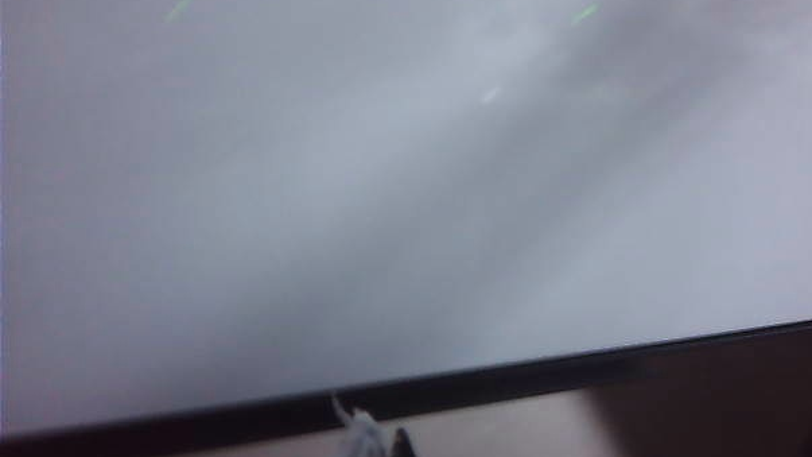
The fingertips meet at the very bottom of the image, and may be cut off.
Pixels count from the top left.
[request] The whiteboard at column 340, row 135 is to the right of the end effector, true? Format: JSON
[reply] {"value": false}
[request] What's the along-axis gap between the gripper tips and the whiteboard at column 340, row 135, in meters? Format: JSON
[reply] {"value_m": 0.284}
